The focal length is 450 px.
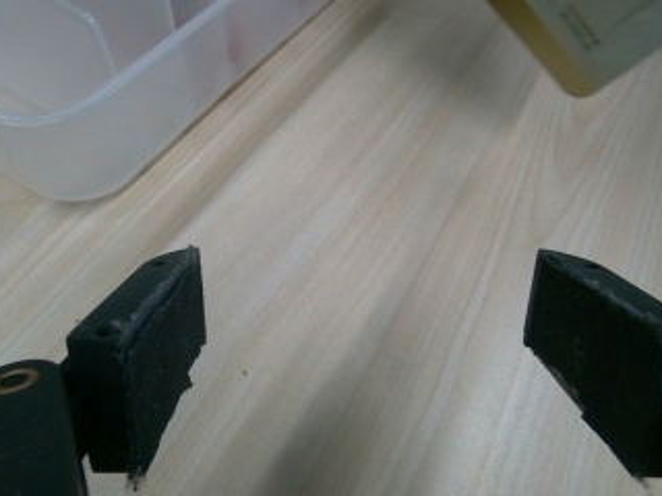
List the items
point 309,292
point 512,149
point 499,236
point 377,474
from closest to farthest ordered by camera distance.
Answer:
point 377,474 → point 309,292 → point 499,236 → point 512,149

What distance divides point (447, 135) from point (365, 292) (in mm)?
91

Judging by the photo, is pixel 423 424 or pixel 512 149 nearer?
pixel 423 424

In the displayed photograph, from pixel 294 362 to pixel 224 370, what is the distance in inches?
0.88

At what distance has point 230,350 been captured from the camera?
0.477 ft

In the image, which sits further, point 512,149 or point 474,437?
point 512,149

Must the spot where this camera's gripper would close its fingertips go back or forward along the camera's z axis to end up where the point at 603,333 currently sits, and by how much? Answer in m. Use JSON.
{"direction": "back", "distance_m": 0.038}

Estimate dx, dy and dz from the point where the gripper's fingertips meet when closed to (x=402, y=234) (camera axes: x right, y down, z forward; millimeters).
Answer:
(19, -13, 63)

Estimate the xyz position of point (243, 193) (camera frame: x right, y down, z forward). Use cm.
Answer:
(-3.4, -2.2, 17.6)

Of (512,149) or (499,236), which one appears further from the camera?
(512,149)

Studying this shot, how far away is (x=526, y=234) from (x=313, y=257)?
89mm

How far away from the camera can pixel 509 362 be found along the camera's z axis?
15.6 cm

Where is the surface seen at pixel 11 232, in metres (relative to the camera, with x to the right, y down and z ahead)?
(-0.112, -0.005, 0.155)

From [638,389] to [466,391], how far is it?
8.4 centimetres

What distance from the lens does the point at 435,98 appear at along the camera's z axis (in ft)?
0.72

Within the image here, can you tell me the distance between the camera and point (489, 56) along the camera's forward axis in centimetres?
24.1

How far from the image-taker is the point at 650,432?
6.7 centimetres

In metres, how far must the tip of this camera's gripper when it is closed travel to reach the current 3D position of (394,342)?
0.05

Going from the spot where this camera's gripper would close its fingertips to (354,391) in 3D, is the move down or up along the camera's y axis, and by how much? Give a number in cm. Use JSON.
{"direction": "down", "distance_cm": 3.9}

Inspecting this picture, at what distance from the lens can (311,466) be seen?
13.2cm

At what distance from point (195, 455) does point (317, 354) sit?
4.7 centimetres

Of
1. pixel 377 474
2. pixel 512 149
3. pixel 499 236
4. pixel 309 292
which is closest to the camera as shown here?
pixel 377 474

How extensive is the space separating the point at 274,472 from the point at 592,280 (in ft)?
0.33

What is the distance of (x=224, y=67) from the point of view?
0.18m

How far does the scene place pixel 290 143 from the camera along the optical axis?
192 millimetres

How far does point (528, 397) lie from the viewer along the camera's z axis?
15.0 cm

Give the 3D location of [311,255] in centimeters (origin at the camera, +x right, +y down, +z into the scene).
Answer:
(-0.7, 0.3, 16.6)
